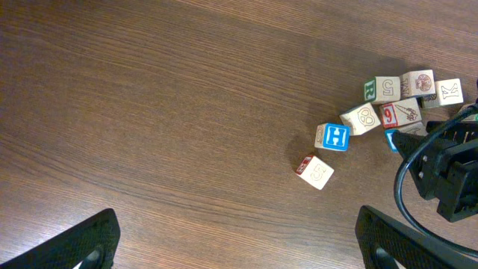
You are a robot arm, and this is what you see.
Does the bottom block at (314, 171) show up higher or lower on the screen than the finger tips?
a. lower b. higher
b
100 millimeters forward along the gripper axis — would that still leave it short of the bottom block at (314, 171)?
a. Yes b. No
a
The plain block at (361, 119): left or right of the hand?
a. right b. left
a
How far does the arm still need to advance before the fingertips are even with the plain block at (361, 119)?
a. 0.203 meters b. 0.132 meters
a
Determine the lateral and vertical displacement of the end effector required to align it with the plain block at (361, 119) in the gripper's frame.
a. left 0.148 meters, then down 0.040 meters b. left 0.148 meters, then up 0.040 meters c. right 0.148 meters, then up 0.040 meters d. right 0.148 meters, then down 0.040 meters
d
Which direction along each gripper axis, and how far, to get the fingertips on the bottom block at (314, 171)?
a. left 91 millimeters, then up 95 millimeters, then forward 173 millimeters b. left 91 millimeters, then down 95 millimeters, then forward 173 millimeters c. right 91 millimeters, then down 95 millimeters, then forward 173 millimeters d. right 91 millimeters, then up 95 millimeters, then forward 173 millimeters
c
